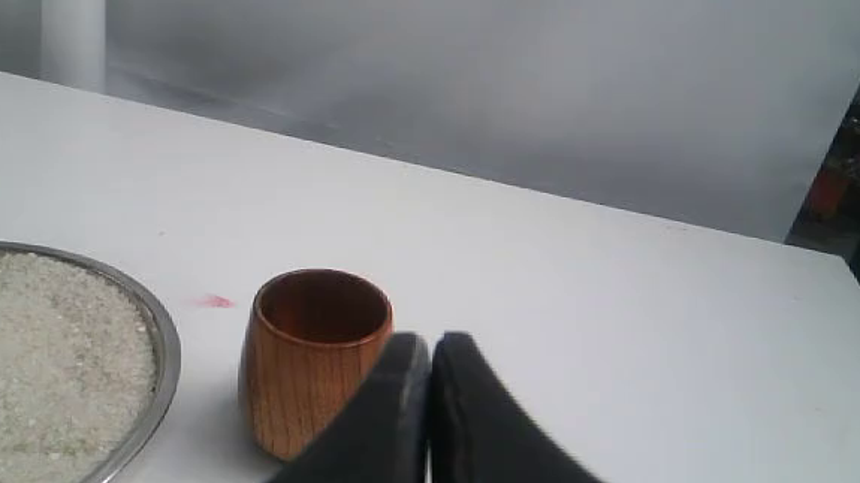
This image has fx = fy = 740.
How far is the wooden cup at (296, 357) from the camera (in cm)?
35.8
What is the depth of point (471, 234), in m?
0.622
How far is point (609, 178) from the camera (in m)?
0.815
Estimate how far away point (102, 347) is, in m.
0.379
